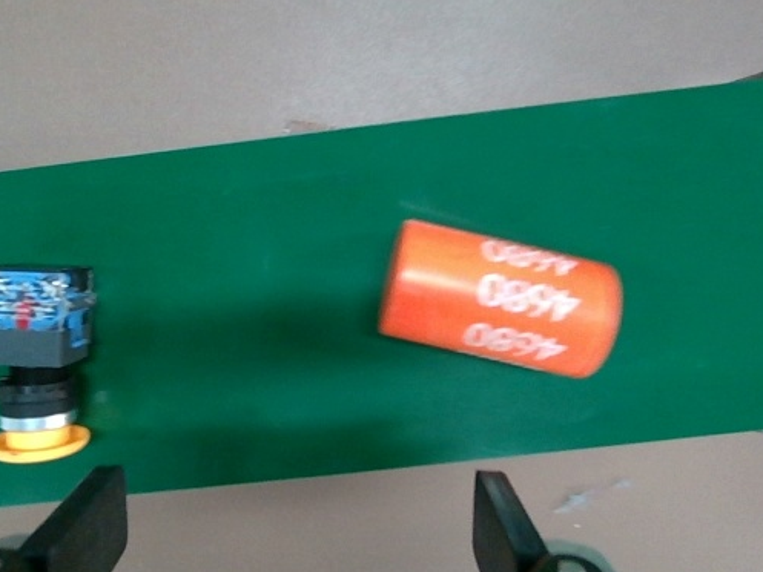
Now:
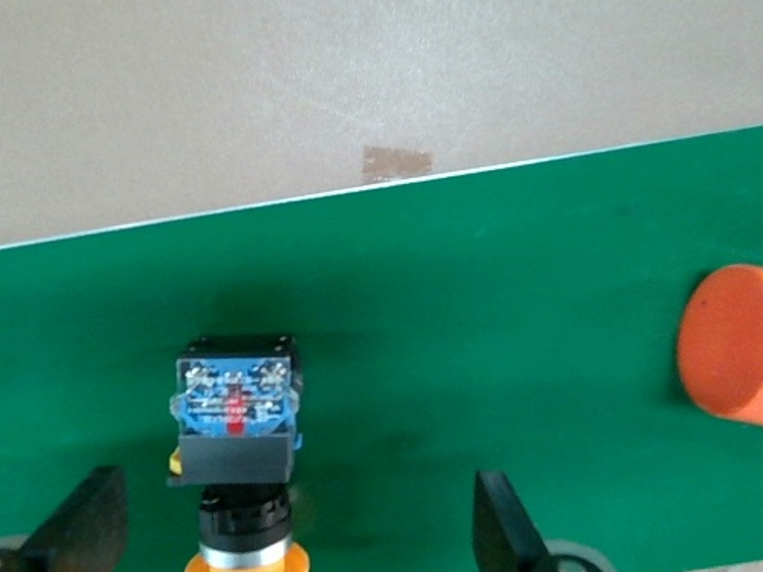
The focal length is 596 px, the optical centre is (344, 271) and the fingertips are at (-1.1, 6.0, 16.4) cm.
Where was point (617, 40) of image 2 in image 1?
[490, 40]
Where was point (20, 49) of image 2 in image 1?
[13, 31]
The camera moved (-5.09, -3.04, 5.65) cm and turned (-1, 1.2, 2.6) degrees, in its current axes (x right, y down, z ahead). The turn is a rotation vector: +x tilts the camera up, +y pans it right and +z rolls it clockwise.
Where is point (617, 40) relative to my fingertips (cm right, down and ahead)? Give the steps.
In image 1: (490, 40)
Lens distortion: small
Corrected for the turn = (490, 40) rotated by (1, -1.2, -2.6) degrees = (467, 23)
Parallax in x = 467 - 617 = -150 px
Pixels from centre = 467 - 344 = 123 px
Depth = (focal length * move right - pixels from centre * move ahead) / parallax = (596 * (-5.09) - 123 * 5.65) / (-150) = (-3033.64 - 694.95) / (-150) = -3728.59 / (-150) = 24.9 cm
Right of the camera ~ 11.5 cm
Down from the camera ~ -9.7 cm
From the fingertips = (right, down, depth) - fingertips = (11.5, -9.7, 24.9) - (-1.1, 6.0, 16.4) = (12.6, -15.7, 8.5) cm
Between the fingers? no
